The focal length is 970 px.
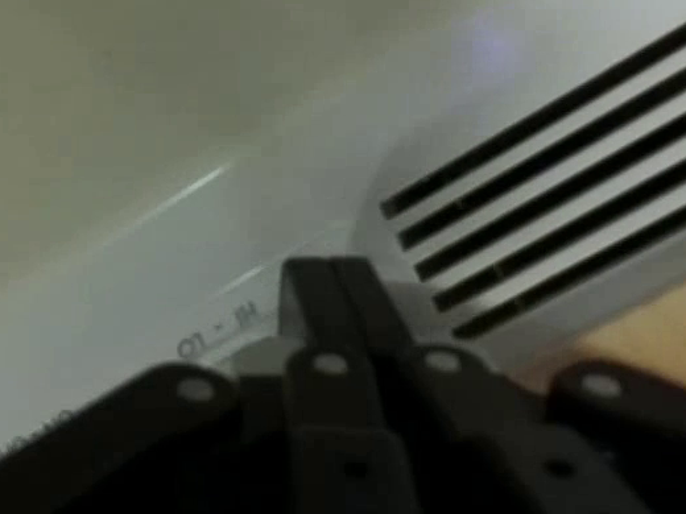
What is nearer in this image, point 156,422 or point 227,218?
point 156,422

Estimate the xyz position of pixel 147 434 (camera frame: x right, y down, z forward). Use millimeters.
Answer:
(-22, 20, 109)

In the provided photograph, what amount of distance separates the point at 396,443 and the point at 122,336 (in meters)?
0.100

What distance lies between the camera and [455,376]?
0.131 meters

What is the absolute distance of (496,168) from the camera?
0.177 m

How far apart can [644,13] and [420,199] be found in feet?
0.156

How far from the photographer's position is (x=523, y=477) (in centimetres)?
10.1

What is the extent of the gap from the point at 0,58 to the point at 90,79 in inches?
0.66

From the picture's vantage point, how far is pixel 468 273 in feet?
0.573

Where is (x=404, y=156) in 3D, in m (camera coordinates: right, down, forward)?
(0.011, -0.019, 0.182)

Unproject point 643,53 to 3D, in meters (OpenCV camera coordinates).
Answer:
(0.049, -0.034, 0.172)

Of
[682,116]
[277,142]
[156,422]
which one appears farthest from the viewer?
[277,142]

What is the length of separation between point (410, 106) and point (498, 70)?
16 millimetres

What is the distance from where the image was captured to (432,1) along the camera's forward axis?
182 mm

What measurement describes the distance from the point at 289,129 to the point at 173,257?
0.034 metres

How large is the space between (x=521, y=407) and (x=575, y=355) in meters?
0.040

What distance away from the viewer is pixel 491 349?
0.171m

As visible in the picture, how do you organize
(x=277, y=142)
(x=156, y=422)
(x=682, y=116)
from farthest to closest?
(x=277, y=142) > (x=682, y=116) > (x=156, y=422)

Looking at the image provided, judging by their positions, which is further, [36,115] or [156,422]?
[36,115]

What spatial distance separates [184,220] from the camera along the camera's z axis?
0.632 ft

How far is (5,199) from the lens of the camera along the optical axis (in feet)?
0.602

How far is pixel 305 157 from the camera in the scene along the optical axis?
0.188m
